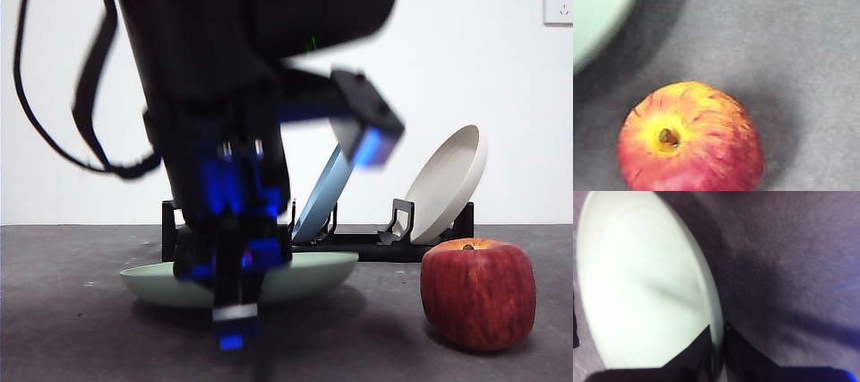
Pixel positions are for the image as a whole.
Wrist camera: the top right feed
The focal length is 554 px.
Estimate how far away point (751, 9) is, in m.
0.34
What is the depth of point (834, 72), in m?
0.31
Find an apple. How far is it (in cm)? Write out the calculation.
Location: (690, 151)
Opposite edges: (628, 184), (752, 122)
Span in pixels = √((752 − 628)² + (184 − 122)²) = 139 px
Physical span ≈ 6.9 cm
Distance from the camera = focal length × physical span / span in pixels = 554 × 6.9 / 139 = 27.5 cm
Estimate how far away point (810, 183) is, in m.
0.30
